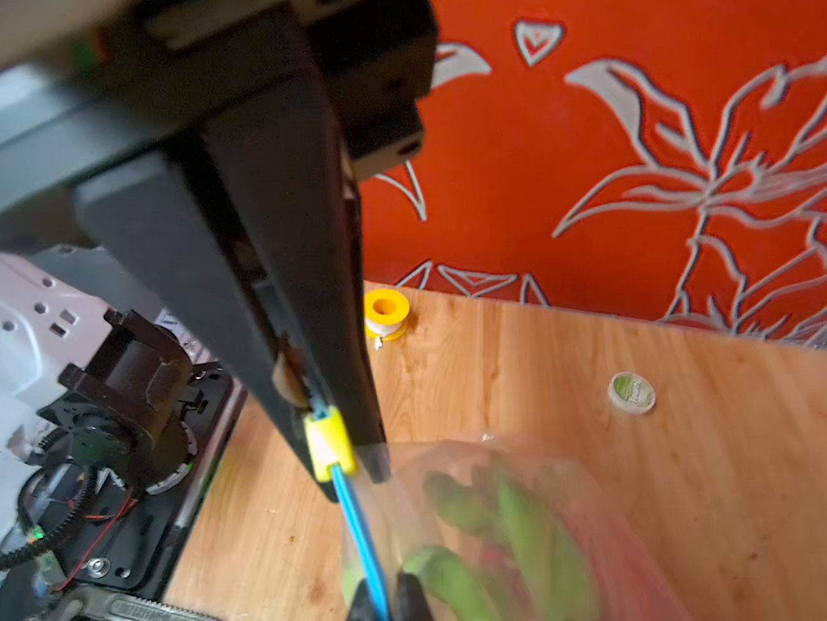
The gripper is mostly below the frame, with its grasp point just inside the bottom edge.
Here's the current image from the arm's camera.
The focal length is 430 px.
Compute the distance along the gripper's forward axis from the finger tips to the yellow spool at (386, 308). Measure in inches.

16.8 inches or so.

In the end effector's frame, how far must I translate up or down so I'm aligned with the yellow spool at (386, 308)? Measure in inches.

It's 3.6 inches down in the gripper's frame.

